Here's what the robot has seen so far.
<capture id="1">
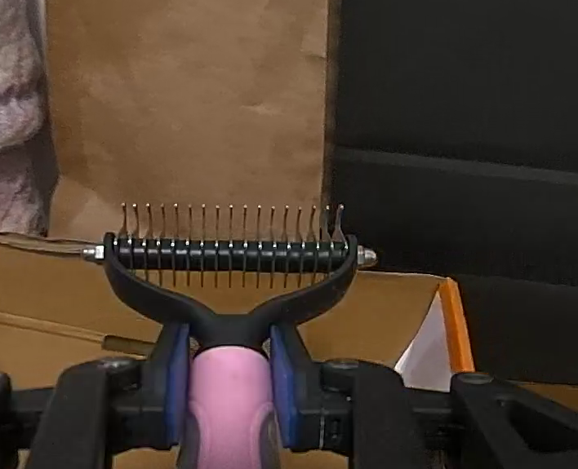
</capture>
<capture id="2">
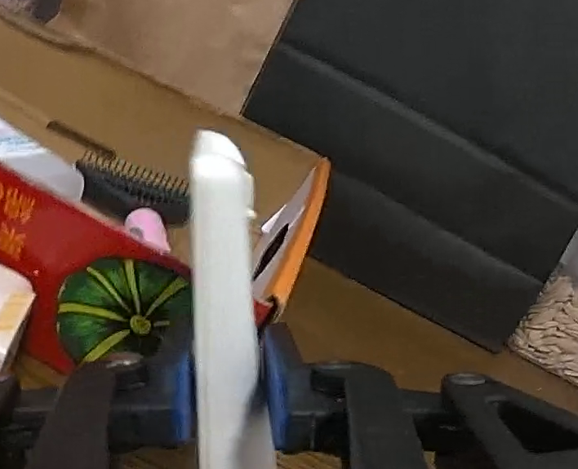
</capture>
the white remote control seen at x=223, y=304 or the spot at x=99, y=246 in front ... The white remote control seen at x=223, y=304.
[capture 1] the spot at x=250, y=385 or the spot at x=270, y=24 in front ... The spot at x=250, y=385.
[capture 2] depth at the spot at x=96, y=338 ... 206 millimetres.
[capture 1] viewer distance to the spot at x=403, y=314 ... 309 millimetres.
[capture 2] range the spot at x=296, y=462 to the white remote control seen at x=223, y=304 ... 148 millimetres.
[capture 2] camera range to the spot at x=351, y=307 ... 394 millimetres.
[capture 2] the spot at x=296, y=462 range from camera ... 238 millimetres.
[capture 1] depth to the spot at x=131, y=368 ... 101 millimetres.
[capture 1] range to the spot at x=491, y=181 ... 294 millimetres.
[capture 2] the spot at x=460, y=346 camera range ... 421 millimetres.
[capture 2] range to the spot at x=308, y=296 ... 382 millimetres.
